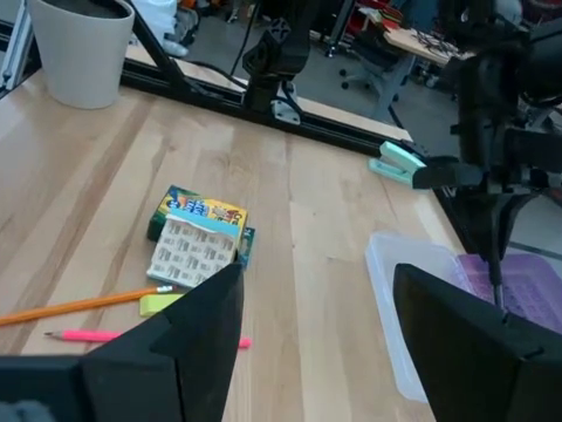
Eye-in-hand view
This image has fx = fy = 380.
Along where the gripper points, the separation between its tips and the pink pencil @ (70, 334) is 0.159 meters.
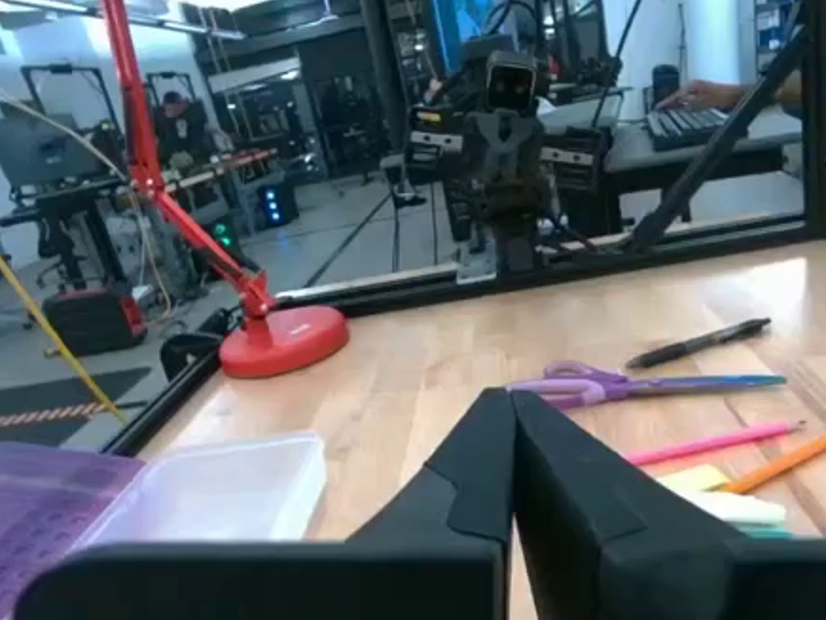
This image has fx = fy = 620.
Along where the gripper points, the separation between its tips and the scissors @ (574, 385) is 0.343 meters.
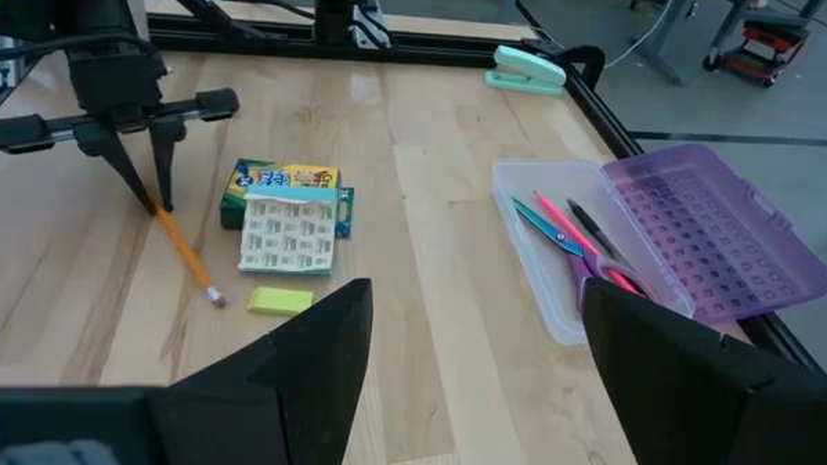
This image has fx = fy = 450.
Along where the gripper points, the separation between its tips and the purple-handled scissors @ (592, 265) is 0.291 meters.
